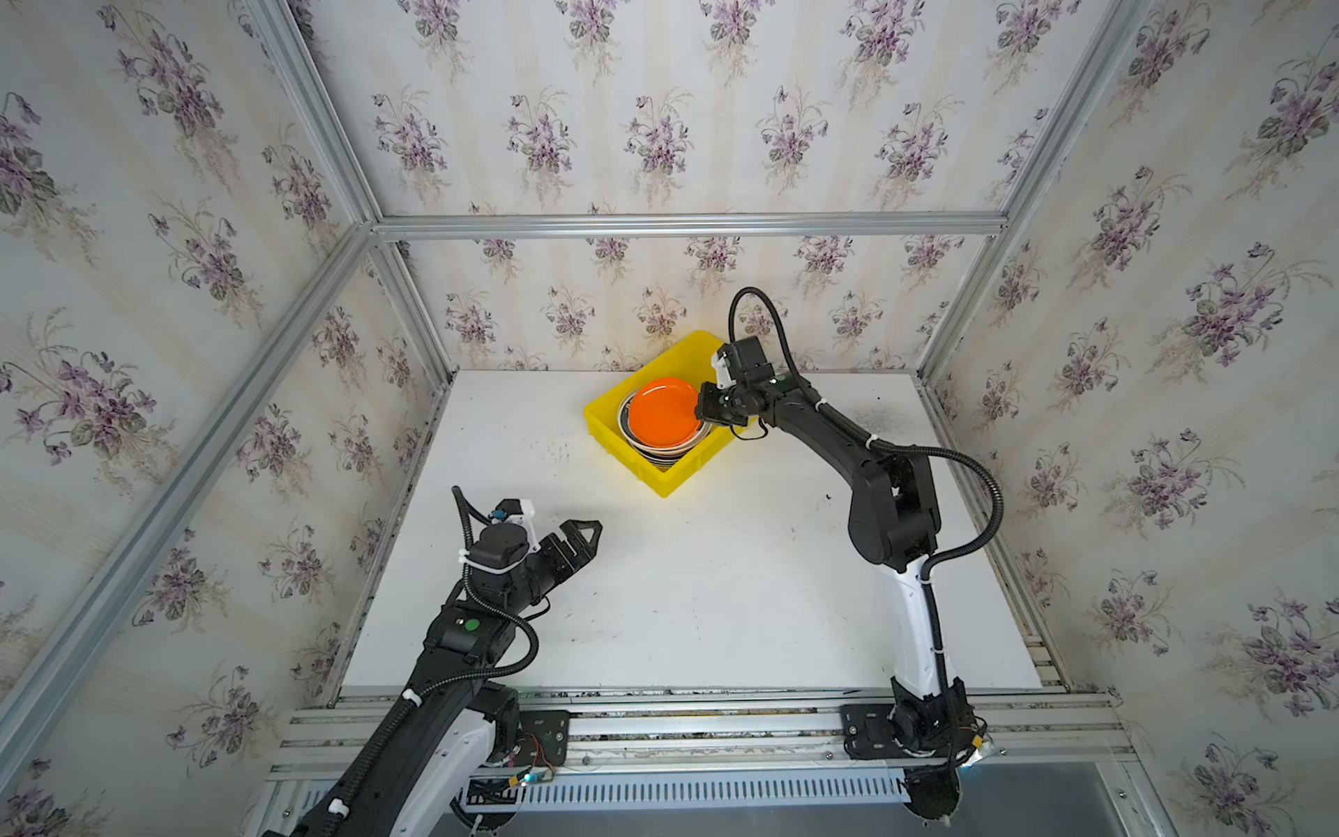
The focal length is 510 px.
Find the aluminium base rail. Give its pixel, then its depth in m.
(641, 748), 0.738 m
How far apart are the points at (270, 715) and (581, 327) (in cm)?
87.5
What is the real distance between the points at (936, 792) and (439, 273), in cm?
129.2
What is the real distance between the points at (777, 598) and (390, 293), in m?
0.965
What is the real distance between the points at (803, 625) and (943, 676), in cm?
25.2
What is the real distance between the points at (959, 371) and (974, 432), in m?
0.152
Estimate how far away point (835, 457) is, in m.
0.649
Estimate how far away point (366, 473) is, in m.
0.969
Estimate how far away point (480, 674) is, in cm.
55.5
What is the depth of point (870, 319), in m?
1.202
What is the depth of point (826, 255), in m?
1.087
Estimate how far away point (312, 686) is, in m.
0.801
